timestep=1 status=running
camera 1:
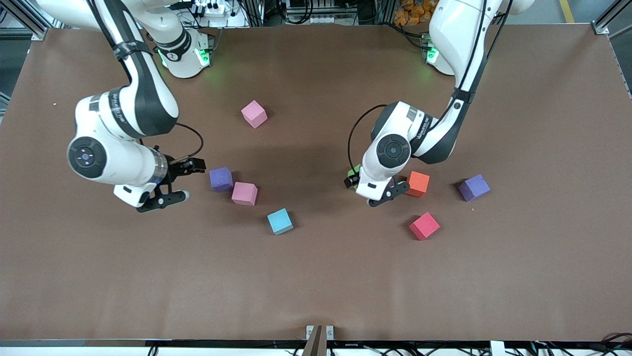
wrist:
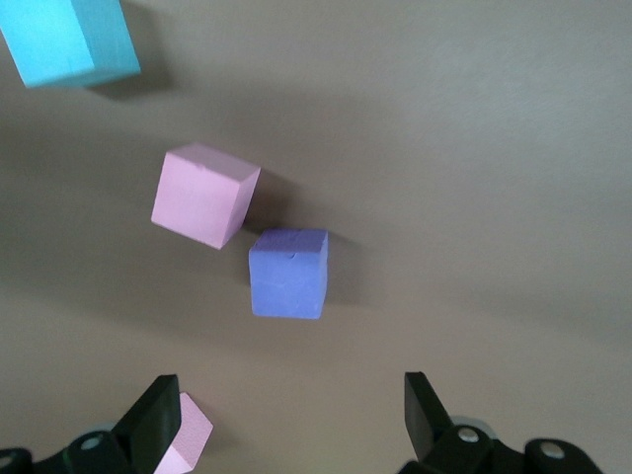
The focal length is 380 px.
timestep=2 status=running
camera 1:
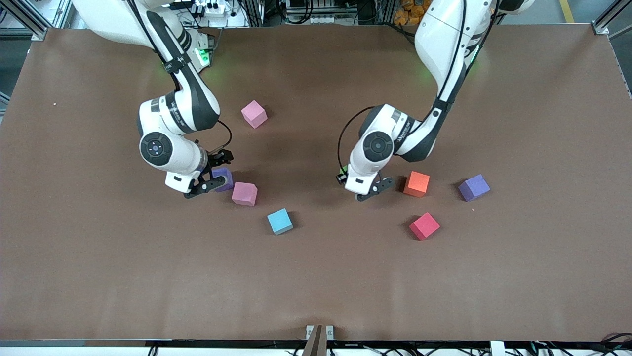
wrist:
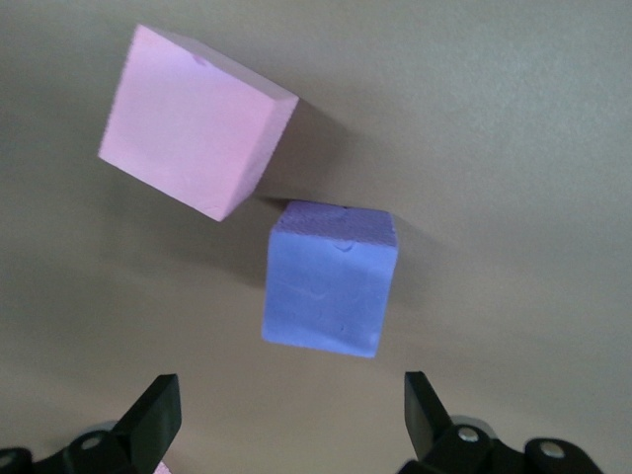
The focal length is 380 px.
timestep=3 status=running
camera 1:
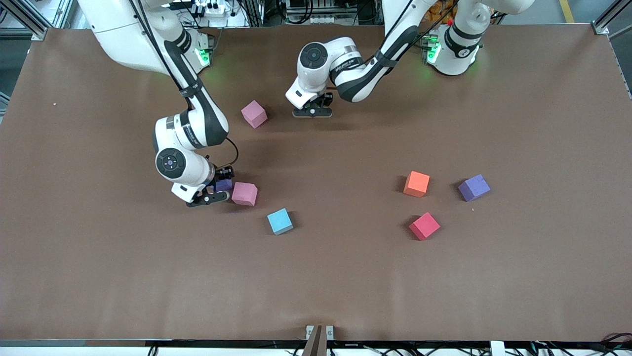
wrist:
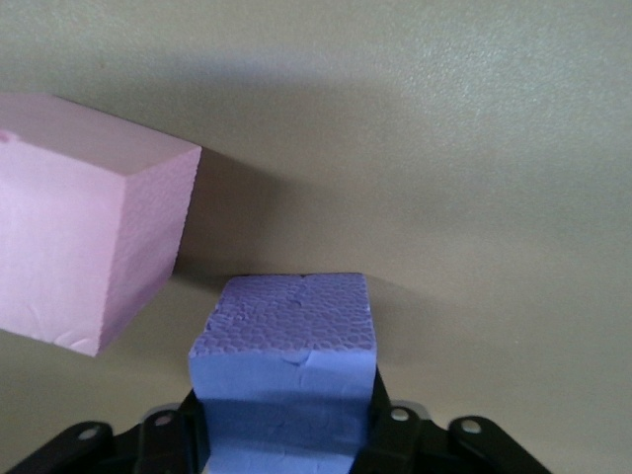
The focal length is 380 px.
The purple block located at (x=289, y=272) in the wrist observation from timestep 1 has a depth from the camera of 12.0 inches.
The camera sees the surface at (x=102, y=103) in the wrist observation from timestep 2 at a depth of 8.6 inches.
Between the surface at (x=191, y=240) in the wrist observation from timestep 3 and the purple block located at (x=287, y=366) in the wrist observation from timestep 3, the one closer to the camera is the purple block located at (x=287, y=366) in the wrist observation from timestep 3.
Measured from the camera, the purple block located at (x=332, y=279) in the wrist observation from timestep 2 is 6.7 inches away.
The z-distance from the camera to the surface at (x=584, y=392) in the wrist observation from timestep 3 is 7.2 inches.
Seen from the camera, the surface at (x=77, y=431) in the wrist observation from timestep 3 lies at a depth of 4.1 inches.
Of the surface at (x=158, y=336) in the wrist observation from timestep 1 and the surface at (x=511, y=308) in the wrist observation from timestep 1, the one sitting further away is the surface at (x=158, y=336) in the wrist observation from timestep 1.
